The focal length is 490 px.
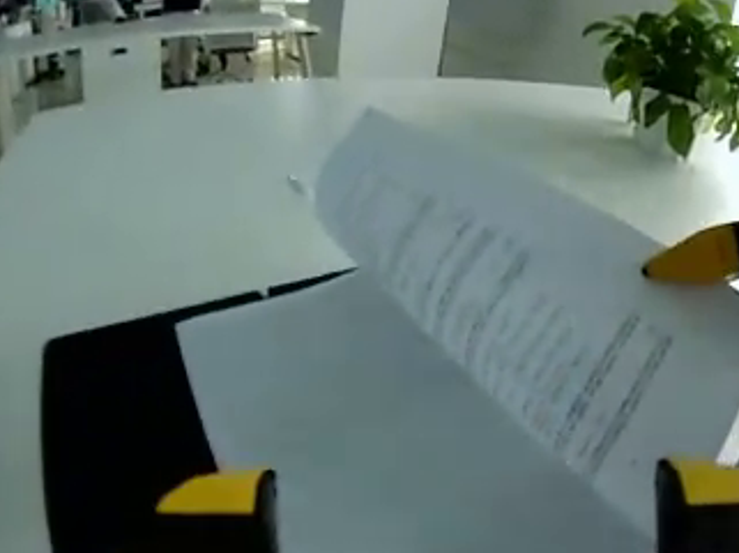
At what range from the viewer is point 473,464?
0.814ft

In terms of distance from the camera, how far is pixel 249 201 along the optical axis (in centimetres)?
51.2

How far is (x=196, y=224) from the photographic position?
46.3 cm

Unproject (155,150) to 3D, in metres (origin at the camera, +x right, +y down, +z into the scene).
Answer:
(-0.314, -0.171, 0.634)

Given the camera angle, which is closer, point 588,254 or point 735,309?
point 735,309

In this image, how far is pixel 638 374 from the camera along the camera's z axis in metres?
0.20

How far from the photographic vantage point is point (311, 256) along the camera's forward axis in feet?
1.40

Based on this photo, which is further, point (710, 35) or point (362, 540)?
point (710, 35)

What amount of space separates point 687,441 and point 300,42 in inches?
106.49

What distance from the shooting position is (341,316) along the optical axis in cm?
35.2

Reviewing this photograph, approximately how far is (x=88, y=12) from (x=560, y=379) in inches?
168.72

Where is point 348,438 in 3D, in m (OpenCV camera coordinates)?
(-0.014, 0.092, 0.265)

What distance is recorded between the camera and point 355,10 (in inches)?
99.72

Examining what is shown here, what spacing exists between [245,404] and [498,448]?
152 millimetres

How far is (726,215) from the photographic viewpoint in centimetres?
58.2

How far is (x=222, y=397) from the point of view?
28.6 cm

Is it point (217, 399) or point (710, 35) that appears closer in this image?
point (217, 399)

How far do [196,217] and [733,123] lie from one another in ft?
3.16

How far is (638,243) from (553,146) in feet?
2.00

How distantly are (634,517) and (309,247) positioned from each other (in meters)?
0.34

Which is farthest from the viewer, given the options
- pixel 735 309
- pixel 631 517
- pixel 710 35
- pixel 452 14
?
pixel 452 14

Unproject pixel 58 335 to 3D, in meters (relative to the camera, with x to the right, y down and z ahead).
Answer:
(-0.244, 0.048, 0.317)

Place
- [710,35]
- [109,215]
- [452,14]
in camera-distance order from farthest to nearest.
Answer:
[452,14]
[710,35]
[109,215]
